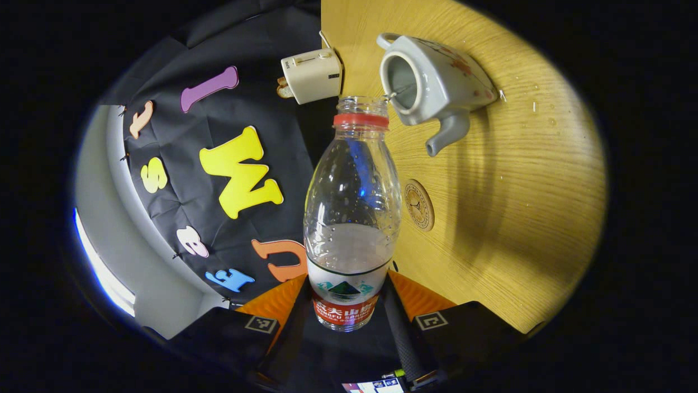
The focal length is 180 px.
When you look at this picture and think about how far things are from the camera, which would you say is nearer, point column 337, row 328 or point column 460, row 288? point column 337, row 328
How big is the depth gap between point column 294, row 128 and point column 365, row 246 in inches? 18.5 inches
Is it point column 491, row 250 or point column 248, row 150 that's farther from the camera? point column 248, row 150
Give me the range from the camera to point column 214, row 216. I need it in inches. 24.9 inches
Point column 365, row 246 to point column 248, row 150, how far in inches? 25.3 inches
